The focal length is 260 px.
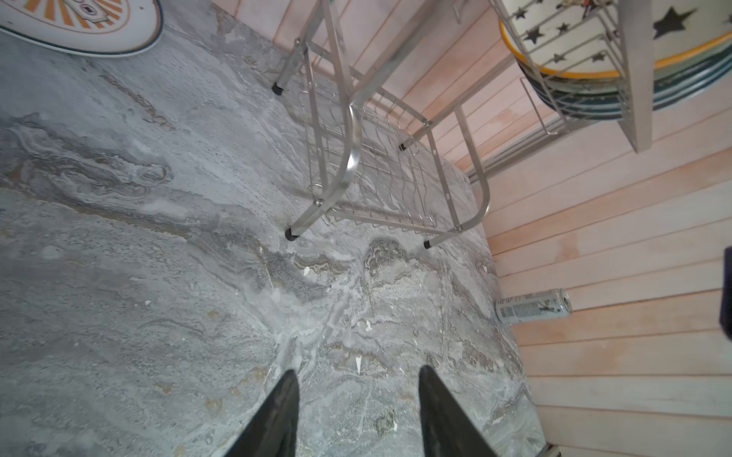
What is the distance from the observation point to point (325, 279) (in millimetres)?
345

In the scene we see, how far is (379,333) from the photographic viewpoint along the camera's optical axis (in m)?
0.38

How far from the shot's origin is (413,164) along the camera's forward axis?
62.7 centimetres

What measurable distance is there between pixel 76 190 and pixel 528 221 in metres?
0.92

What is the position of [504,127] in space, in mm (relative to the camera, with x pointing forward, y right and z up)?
(735, 419, 290)

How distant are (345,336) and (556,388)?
655mm

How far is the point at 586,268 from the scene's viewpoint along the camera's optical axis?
646 millimetres

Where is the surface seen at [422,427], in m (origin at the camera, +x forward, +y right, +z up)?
(0.087, 0.022, -0.061)

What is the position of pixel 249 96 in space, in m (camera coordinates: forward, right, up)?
(0.365, -0.156, 0.185)

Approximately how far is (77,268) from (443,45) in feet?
2.08

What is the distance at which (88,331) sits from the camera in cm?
19.1

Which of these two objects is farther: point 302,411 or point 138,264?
point 302,411

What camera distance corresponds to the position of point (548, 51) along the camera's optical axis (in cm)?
25.2

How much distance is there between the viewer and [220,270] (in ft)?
0.87

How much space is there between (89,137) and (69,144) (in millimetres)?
15

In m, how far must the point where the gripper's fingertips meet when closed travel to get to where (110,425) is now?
0.21

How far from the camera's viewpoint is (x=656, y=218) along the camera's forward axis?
0.57 meters

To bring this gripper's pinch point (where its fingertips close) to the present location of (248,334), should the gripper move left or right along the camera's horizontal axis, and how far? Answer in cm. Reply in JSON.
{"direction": "left", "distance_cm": 11.2}

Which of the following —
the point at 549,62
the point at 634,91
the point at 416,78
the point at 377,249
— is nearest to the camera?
the point at 634,91

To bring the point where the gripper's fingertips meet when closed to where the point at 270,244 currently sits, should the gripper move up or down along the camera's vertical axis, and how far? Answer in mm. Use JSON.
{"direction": "up", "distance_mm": 41}

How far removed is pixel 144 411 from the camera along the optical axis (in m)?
0.20

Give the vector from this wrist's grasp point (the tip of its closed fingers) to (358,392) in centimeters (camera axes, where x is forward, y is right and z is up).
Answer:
(22.6, 0.0, -13.3)

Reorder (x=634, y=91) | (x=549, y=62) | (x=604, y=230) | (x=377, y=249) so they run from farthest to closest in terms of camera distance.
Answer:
(x=604, y=230) → (x=377, y=249) → (x=549, y=62) → (x=634, y=91)

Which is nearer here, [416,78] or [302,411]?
[302,411]

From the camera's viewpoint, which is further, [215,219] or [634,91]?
[215,219]

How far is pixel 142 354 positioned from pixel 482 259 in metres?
0.71

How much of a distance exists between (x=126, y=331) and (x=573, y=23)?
18.71 inches
